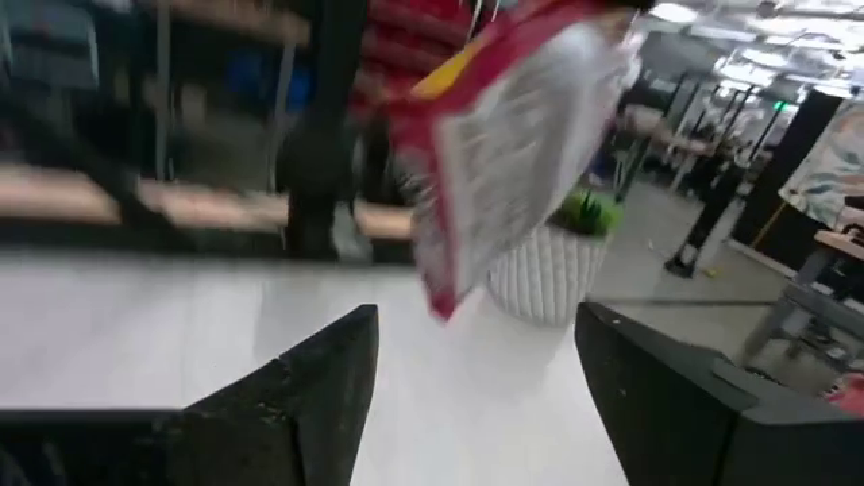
- How distant is the hanging packet seen at (x=520, y=128) from the gripper fingertips? Round it. Reply in plain English.
- Looks like 6 centimetres.
